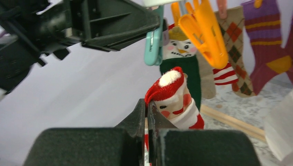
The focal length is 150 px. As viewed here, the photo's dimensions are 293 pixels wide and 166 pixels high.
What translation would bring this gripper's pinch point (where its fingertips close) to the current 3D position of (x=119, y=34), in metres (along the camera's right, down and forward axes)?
(-0.030, -0.073, 0.014)

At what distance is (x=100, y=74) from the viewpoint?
0.64 m

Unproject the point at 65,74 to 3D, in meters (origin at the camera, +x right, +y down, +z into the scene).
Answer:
(-0.320, -0.038, 0.579)

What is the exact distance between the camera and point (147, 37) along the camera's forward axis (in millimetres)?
159

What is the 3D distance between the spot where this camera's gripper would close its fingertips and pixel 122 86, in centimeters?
57.7

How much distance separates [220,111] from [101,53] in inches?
20.50

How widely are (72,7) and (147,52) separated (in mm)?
100

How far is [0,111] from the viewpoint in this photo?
522 mm

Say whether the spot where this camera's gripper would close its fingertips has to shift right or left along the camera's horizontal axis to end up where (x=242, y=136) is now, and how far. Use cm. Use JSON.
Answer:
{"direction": "right", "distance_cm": 2.2}

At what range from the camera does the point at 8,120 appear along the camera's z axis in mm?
543

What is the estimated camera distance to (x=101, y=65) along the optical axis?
630 mm

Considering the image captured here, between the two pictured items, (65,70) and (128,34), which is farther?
(65,70)

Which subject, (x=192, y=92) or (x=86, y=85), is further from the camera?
(x=86, y=85)

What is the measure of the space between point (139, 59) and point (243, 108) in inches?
18.39

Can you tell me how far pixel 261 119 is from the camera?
0.48 meters

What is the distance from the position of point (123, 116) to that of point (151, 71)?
0.901 ft

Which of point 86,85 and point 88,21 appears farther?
point 86,85

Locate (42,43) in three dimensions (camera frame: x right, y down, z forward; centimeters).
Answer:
(-15.4, -6.1, 21.7)

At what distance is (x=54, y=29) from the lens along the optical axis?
0.649 ft

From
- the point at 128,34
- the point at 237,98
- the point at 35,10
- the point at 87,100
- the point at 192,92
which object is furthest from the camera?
the point at 87,100

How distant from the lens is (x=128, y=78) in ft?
2.33

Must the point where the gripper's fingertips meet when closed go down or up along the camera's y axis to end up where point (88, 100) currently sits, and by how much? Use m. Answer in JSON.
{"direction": "down", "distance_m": 0.053}

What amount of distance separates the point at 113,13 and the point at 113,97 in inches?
22.61

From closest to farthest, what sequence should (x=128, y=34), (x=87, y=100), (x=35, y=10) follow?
(x=128, y=34) → (x=35, y=10) → (x=87, y=100)

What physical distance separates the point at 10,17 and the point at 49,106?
0.49 metres

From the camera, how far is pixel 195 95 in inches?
11.59

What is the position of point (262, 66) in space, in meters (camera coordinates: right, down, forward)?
(0.273, -0.043, 0.352)
